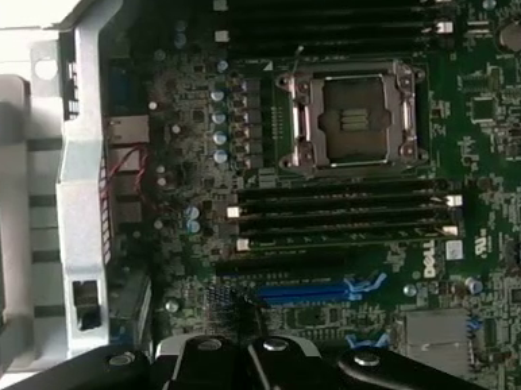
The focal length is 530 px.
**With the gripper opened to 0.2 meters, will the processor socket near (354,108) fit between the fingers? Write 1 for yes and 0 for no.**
1

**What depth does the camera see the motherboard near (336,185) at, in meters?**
Around 0.360 meters.

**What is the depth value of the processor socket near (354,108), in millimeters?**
Around 359 millimeters.

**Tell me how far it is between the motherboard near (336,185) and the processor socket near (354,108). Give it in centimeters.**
Around 5.3 centimeters.

